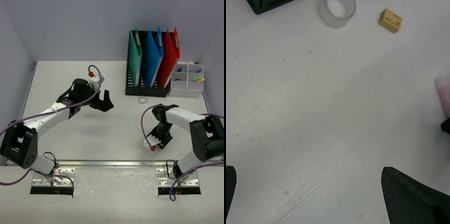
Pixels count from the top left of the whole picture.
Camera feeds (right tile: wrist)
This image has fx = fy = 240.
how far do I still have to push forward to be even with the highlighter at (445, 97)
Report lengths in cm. 23.5
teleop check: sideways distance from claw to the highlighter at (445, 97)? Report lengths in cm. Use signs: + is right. 22.0
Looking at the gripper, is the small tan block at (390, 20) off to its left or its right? right
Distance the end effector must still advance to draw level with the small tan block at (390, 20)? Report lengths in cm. 29.3
